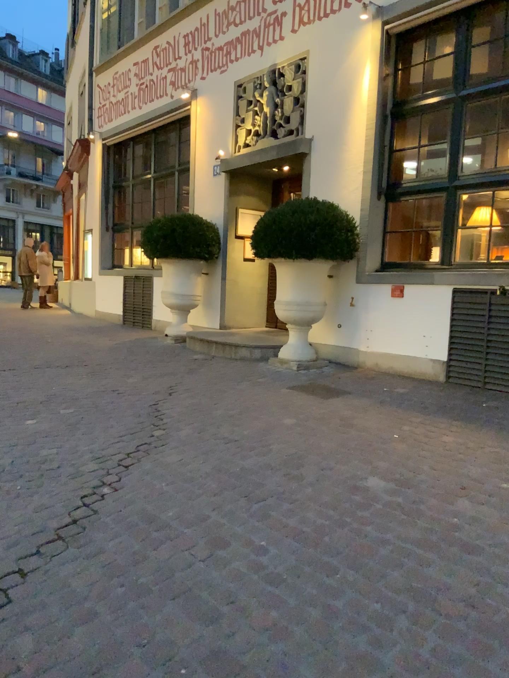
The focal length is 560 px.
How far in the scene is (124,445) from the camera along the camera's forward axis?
140 inches

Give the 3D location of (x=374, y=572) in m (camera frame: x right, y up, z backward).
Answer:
(0.45, -0.91, -2.12)

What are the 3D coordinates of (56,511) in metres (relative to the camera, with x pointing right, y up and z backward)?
(-0.95, -0.86, -2.69)

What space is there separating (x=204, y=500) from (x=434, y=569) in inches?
44.5

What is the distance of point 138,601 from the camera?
2008mm

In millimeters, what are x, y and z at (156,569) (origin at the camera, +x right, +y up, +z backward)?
(-379, -929, -2197)

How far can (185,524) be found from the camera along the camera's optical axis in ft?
8.32

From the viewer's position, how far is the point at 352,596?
78.3 inches

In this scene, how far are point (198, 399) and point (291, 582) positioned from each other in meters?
2.56

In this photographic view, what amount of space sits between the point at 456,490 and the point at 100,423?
2402 millimetres

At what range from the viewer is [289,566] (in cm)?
217

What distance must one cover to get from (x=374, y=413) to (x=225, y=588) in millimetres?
2301

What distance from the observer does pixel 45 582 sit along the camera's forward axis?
2.14 meters

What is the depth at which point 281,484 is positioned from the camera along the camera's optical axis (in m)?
2.92

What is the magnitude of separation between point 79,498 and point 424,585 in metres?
1.69

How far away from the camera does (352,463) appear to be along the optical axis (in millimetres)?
3176

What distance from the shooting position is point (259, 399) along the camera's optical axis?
14.9 feet
